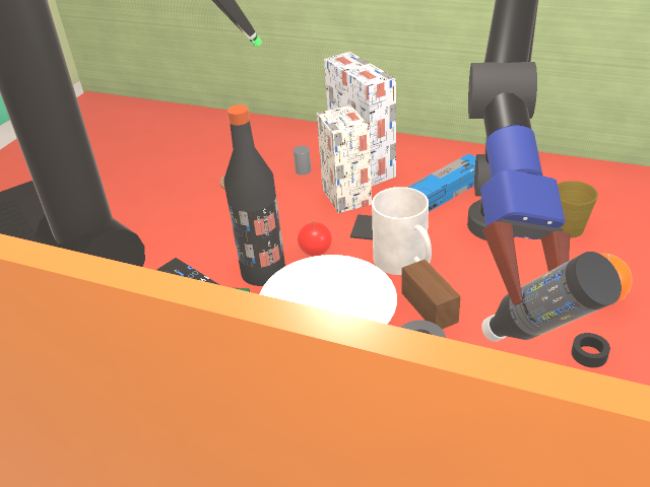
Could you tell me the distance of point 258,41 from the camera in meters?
1.037

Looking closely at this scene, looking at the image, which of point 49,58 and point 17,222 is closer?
point 49,58

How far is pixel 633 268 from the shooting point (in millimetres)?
1088

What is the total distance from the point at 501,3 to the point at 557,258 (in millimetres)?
353

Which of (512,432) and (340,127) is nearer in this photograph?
(512,432)

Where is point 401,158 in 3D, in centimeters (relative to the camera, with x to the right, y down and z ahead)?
(15.9, -17.6, 140.1)

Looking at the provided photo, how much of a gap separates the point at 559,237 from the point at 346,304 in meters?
0.382

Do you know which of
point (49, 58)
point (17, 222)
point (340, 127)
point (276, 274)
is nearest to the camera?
point (49, 58)

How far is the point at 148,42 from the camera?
5.247ft

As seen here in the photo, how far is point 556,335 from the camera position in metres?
0.985

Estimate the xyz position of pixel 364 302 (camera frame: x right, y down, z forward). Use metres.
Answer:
(0.061, 0.093, 1.059)

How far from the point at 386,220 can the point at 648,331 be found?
0.413 m

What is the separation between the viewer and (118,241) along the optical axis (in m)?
0.931

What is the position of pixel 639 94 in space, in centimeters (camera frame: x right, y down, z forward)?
(57.9, -27.4, 124.4)

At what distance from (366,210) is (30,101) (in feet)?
2.104

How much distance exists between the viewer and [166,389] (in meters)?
0.419

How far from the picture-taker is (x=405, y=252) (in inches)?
42.61

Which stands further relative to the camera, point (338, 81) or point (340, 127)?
point (338, 81)

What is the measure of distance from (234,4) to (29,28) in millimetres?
316

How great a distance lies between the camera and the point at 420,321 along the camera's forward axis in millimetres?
999

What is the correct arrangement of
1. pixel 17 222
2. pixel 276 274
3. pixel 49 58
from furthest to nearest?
pixel 17 222, pixel 276 274, pixel 49 58

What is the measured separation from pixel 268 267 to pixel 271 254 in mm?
25

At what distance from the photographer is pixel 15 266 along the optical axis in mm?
400
